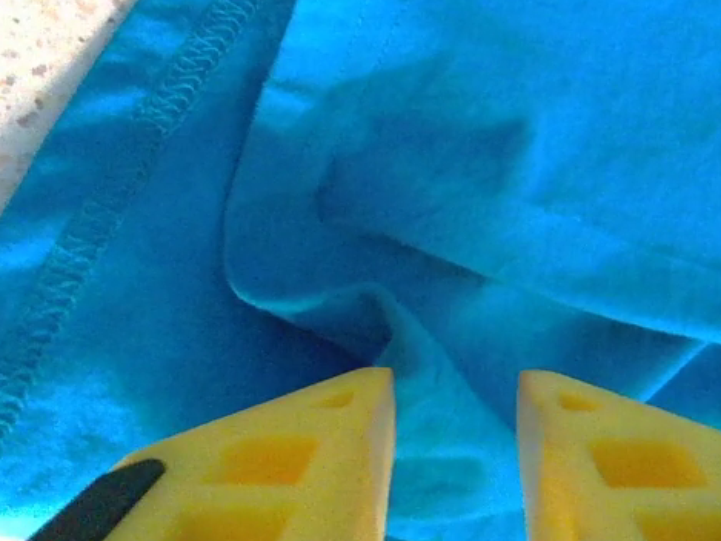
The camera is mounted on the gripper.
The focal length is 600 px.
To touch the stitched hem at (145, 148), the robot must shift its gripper 0.062 m left, 0.025 m up and 0.040 m forward.
